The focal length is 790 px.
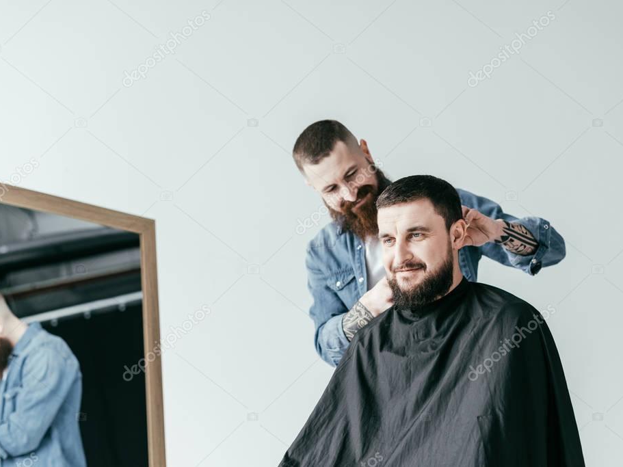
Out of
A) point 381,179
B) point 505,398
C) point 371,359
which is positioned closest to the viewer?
point 505,398

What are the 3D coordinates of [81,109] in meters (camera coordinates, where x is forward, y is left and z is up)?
(3.33, 0.98, 0.53)

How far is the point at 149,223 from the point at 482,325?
4.97 ft

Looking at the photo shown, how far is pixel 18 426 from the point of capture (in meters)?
2.72

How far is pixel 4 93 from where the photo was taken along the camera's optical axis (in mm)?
3164

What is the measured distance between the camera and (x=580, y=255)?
2996 mm

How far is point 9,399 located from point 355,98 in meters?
1.79

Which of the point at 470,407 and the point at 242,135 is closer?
the point at 470,407

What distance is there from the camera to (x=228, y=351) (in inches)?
131

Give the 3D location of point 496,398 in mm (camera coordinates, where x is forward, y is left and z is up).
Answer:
(2227, -521, -465)

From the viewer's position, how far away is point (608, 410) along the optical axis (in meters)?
2.85

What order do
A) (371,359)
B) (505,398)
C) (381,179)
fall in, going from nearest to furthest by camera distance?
1. (505,398)
2. (371,359)
3. (381,179)

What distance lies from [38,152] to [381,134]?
140cm

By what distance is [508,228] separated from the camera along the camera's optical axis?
2.96 meters

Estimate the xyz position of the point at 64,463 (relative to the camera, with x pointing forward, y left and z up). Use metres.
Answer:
(2.83, 0.89, -0.82)

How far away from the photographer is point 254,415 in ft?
10.6

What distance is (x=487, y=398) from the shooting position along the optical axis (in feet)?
7.34

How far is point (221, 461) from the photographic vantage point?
10.5 feet

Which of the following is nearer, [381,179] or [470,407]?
[470,407]

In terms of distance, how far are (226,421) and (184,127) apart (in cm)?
128

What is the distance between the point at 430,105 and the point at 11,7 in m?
1.80

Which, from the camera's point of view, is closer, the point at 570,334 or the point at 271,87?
the point at 570,334

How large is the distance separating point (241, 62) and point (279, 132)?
38cm
